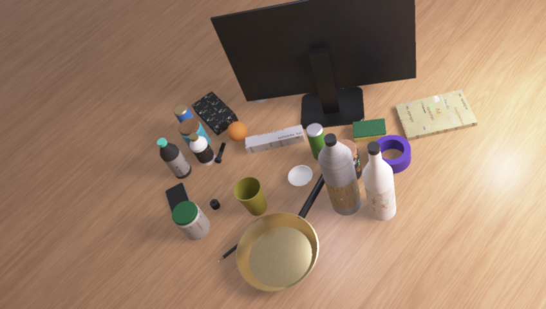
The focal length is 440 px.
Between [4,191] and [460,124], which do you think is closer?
[460,124]

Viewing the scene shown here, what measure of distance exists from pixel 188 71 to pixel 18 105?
0.873 m

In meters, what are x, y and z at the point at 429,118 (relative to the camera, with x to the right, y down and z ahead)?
(0.498, -0.116, 1.412)

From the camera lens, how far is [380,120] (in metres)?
1.442

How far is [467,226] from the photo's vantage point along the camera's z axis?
1.188 metres

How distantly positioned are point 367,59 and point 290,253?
0.635 meters

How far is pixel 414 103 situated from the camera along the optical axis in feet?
4.803

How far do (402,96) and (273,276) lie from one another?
0.750 meters

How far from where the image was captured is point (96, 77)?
2071mm

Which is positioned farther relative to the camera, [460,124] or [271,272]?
[460,124]

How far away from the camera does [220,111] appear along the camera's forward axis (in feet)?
5.407

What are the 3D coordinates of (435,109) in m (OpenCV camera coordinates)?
(0.521, -0.144, 1.426)

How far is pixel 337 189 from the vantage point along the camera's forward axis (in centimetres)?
119.3

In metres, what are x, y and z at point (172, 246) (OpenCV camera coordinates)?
(-0.315, 0.288, 1.397)

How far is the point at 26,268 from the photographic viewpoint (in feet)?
4.909

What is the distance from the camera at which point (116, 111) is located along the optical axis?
187.9 centimetres

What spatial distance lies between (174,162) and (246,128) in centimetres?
27.9

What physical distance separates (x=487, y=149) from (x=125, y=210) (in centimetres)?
118.4

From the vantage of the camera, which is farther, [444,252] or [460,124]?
[460,124]

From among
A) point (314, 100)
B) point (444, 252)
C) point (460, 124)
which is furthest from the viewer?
point (314, 100)

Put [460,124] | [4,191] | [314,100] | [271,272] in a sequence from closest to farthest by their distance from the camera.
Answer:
[271,272]
[460,124]
[314,100]
[4,191]

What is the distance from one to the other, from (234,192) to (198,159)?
0.283 m

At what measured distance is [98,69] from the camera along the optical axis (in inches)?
83.03
